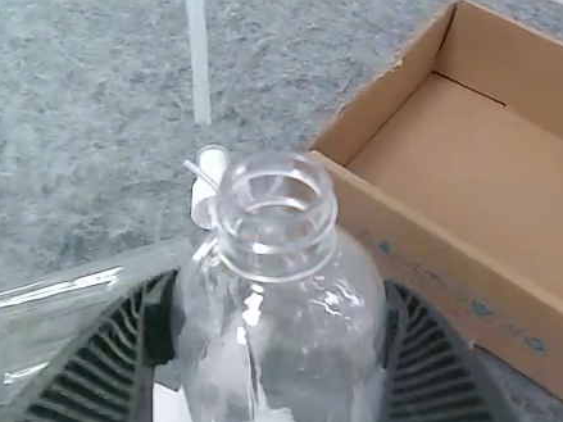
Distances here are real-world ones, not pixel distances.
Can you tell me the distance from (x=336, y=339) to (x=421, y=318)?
18 mm

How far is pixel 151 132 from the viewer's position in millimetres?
314

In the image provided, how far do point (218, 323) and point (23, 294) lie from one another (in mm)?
179

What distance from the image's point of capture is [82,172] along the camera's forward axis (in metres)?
0.293

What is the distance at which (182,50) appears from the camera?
0.355m

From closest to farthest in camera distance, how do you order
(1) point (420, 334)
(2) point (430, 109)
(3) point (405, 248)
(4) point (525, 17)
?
1. (1) point (420, 334)
2. (3) point (405, 248)
3. (2) point (430, 109)
4. (4) point (525, 17)

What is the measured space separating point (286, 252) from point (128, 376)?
33 mm

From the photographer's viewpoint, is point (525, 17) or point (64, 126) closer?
point (64, 126)

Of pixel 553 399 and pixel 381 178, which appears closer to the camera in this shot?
pixel 553 399

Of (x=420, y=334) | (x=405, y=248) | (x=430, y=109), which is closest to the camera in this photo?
(x=420, y=334)

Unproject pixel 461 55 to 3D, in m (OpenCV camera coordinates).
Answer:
(0.107, -0.093, 0.341)

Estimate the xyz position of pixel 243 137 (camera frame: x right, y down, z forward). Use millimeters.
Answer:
(-21, -41, 318)

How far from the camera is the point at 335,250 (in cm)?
10.9

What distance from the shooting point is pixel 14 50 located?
0.340 m

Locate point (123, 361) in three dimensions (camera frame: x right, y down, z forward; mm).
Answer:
(-26, 25, 99)

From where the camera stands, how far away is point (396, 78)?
305 millimetres

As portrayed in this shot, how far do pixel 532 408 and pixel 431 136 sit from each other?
150 millimetres

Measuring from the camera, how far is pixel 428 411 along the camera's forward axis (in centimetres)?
8.9

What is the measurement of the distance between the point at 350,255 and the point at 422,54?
239 millimetres

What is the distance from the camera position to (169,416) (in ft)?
0.726

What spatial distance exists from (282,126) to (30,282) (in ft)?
0.504

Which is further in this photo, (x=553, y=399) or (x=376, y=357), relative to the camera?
(x=553, y=399)

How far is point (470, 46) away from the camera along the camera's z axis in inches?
13.19
